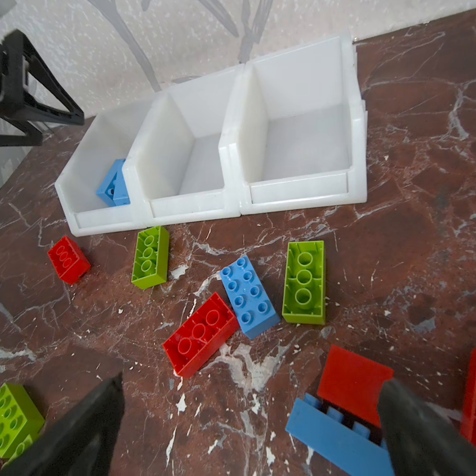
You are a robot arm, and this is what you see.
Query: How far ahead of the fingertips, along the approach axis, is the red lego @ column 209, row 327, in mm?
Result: About 120 millimeters
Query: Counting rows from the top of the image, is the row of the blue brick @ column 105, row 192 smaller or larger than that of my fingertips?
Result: Smaller
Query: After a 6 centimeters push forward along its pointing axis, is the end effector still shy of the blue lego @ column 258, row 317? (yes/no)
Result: Yes
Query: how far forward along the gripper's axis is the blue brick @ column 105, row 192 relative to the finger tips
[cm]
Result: About 30.6 centimeters
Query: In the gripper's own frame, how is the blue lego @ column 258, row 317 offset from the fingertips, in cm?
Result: Right: 1.2 centimeters, down: 7.2 centimeters, forward: 11.3 centimeters
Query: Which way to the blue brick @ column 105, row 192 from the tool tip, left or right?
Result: Left
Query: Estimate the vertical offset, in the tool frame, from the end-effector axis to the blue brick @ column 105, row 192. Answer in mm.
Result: Down: 34 millimeters
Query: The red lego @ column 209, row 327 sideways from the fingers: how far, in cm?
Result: Left: 3.0 centimeters
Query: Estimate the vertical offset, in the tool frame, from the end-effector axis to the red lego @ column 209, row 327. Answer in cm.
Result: Down: 8.9 centimeters
